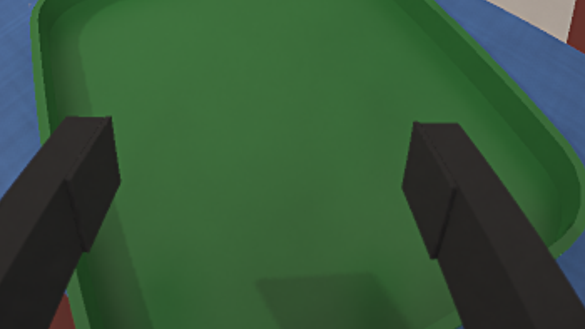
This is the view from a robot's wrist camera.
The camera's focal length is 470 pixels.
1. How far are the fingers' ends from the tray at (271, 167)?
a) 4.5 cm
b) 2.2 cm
a)
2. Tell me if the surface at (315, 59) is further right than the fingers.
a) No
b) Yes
b)
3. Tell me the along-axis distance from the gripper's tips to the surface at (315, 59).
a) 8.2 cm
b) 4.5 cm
a)
